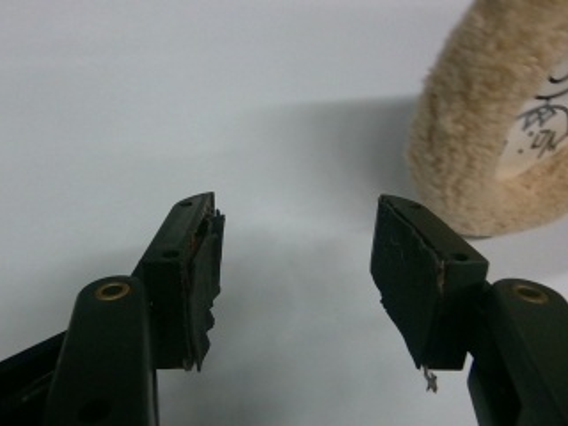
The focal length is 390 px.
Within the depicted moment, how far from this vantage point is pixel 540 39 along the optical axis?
0.12m

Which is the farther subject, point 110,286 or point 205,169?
point 205,169

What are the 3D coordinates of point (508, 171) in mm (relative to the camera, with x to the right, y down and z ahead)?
(101, -19, 179)

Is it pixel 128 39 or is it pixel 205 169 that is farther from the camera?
pixel 128 39

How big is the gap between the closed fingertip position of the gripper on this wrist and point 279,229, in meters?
0.06

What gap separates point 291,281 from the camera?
15.7 cm

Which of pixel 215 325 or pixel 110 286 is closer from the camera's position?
pixel 110 286

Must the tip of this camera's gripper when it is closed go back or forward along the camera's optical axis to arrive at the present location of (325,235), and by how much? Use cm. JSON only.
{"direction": "forward", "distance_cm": 6.1}

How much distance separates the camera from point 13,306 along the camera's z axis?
0.422 feet

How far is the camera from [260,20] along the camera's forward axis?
26.3 cm

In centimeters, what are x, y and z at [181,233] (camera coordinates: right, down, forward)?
(-2.3, 0.4, 8.4)

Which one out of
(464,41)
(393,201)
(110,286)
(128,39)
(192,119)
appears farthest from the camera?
(128,39)

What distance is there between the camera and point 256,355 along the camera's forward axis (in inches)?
5.43

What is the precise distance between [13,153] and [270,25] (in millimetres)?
179

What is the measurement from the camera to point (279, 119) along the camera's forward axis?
210 mm

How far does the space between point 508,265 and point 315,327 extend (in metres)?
0.10

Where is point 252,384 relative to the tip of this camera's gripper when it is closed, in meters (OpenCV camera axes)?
(-0.014, 0.057, 0.020)

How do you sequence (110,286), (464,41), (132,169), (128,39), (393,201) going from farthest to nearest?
(128,39) > (132,169) > (464,41) > (393,201) > (110,286)

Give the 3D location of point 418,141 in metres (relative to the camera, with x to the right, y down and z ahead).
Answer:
(0.050, -0.027, 0.148)

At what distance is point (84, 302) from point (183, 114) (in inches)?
5.89

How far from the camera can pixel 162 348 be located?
0.252 feet

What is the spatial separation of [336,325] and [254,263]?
40mm

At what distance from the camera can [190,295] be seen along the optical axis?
0.08 meters

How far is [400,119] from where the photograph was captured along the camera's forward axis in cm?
23.1

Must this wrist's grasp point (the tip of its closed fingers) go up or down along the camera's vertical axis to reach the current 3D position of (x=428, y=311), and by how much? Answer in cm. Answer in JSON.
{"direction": "down", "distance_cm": 1.8}

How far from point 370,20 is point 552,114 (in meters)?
0.17

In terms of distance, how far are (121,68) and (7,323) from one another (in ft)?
0.47
